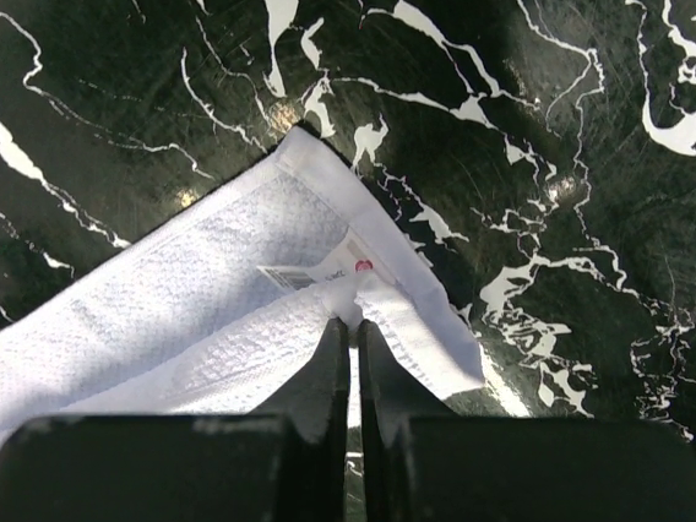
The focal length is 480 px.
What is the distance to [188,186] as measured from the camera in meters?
0.182

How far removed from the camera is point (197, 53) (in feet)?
0.499

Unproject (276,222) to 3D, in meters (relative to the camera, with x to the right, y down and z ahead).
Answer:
(-0.027, -0.015, 0.183)

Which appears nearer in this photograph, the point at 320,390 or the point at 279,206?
the point at 320,390

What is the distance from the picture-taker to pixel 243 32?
5.77 inches

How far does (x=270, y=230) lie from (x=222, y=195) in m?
0.022

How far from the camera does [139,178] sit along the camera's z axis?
0.601 ft

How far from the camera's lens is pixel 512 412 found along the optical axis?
228 mm

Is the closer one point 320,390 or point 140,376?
point 320,390

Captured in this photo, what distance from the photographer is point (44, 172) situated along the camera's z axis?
0.619ft

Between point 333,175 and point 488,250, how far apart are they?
0.063m

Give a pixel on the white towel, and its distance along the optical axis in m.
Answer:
(173, 326), 0.224 m

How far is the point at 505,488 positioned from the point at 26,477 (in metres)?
0.032

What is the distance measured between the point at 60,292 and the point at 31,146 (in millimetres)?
75

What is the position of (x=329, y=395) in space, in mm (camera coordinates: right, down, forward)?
(-3, 25, 88)

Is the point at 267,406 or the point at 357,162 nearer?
the point at 267,406

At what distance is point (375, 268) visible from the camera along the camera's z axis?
18.5 centimetres

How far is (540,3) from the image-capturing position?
0.129m
